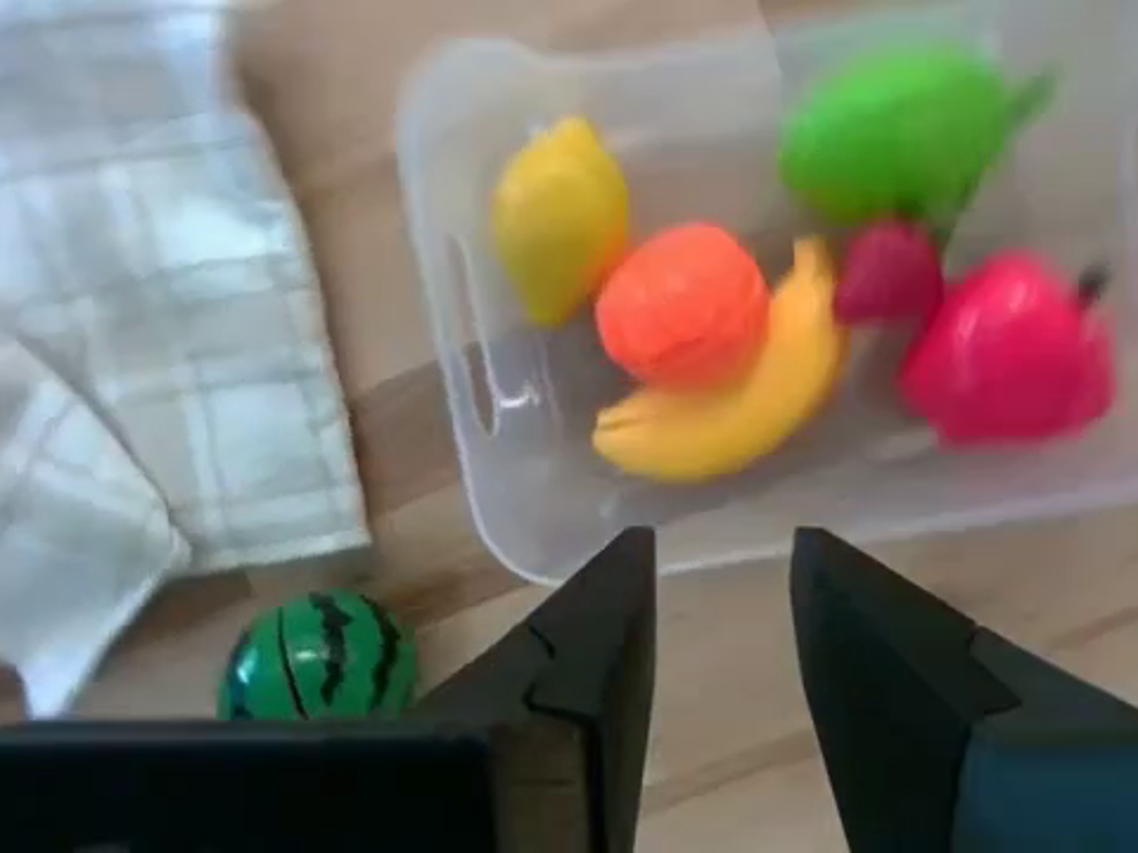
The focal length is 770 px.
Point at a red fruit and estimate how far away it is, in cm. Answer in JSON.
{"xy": [1006, 377], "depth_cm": 22.6}
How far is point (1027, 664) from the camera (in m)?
0.07
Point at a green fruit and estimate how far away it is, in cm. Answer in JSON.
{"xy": [321, 659], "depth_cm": 23.8}
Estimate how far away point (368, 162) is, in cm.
26.8
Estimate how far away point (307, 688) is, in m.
0.23
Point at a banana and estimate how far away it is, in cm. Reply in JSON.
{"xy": [674, 437], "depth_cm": 24.2}
